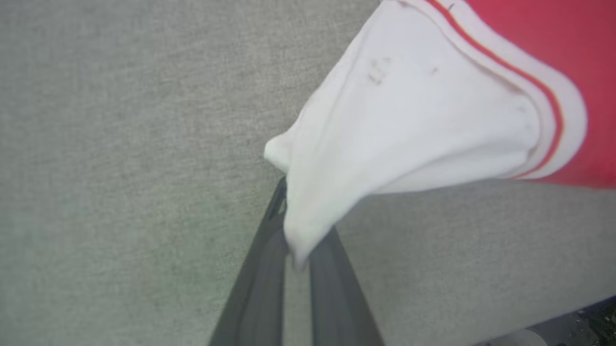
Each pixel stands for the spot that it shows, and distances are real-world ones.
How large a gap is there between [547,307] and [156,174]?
21.7 cm

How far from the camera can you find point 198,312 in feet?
0.383

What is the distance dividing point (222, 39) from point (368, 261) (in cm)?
13.5

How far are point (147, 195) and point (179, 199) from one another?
1.7 centimetres

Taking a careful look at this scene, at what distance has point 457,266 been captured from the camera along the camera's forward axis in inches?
4.63

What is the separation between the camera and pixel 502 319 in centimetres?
11.7

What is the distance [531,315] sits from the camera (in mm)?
117

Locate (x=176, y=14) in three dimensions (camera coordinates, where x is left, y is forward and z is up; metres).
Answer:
(0.068, 0.122, 0.081)

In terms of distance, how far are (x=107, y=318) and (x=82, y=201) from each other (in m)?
0.062

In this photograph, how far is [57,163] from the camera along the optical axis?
119 mm

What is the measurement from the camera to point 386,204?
0.116 metres

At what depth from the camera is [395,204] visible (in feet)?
0.382

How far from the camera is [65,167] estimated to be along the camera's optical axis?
0.119 metres

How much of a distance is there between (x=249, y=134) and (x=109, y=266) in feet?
0.324

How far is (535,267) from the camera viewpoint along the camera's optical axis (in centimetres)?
11.7

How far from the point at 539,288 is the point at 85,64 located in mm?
272

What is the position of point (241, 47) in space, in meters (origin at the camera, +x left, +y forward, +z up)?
(0.032, 0.118, 0.060)

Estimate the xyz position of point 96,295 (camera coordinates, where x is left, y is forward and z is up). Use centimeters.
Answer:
(10.8, 11.6, -6.8)
